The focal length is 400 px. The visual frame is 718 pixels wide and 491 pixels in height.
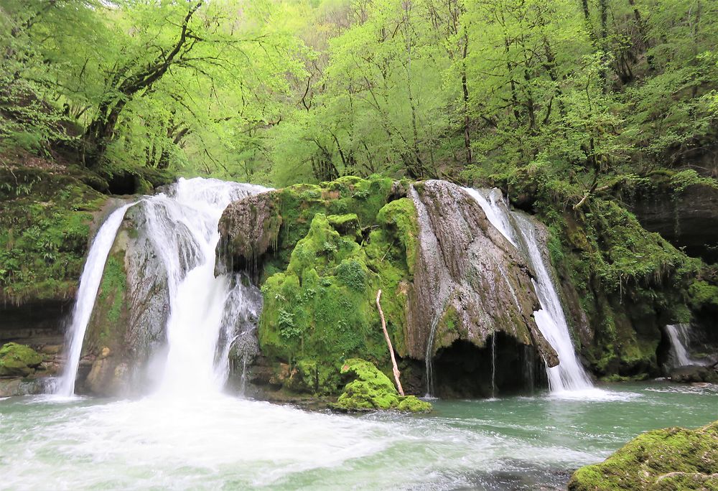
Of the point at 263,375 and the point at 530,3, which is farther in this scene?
the point at 530,3

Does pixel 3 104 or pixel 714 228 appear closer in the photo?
pixel 3 104

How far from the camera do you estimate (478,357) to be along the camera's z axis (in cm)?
767

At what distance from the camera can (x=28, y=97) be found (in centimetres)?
1090

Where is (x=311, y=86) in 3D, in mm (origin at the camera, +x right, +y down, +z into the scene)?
(-2733, -9244, 23312)

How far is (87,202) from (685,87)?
58.9 feet

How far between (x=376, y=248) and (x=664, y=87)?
11238 mm

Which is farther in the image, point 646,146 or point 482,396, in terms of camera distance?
point 646,146

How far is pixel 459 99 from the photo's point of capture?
1506 centimetres

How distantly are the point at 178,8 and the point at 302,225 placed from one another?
6495 millimetres

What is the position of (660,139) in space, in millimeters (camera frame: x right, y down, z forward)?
(9309, -3265, 12367)

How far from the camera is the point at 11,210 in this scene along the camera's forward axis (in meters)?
9.78

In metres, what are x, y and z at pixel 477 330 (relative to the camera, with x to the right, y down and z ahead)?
(2.19, 1.57, 7.41)

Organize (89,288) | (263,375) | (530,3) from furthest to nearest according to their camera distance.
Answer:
(530,3)
(89,288)
(263,375)

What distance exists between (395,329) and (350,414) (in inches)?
80.9

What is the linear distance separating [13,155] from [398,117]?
11.7m

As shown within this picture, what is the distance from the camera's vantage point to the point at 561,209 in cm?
1145

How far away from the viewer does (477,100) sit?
15156 millimetres

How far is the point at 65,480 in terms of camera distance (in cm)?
392

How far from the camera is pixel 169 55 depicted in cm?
1095

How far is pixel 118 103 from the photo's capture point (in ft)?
37.4

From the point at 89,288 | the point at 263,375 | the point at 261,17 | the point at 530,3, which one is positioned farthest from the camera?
the point at 530,3

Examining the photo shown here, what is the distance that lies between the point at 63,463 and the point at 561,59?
16756 millimetres
